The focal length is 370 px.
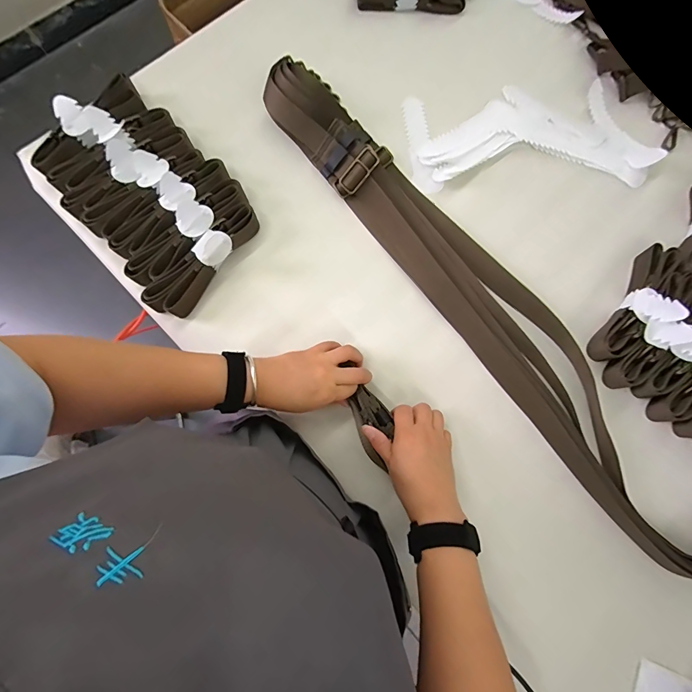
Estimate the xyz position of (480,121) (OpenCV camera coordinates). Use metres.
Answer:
(0.220, -0.366, 0.599)

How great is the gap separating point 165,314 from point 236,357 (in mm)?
182

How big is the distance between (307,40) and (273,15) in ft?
0.254

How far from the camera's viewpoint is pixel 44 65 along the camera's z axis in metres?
1.594

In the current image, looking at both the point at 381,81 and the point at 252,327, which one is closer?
the point at 252,327

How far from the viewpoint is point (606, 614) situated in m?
0.444

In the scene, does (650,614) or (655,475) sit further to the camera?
(655,475)

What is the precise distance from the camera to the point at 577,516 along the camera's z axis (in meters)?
0.466

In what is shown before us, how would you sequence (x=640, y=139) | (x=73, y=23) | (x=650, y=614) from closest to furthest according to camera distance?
(x=650, y=614), (x=640, y=139), (x=73, y=23)

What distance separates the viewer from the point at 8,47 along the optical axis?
150.9cm

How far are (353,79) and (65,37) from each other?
1.920 metres

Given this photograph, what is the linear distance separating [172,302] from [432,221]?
1.292ft

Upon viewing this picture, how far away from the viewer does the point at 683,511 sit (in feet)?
1.522

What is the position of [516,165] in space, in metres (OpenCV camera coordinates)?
(0.270, -0.285, 0.580)

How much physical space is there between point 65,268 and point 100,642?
2.042m

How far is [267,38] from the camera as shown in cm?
62.1

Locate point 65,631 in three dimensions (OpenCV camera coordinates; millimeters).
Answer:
(-97, 99, 127)

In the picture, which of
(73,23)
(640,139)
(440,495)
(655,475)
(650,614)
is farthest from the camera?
(73,23)

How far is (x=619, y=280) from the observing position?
0.542 meters

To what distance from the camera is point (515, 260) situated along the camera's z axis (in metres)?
0.552

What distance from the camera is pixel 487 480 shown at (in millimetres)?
480

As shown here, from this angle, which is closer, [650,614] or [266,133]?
[650,614]

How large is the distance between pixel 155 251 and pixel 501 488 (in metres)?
0.564
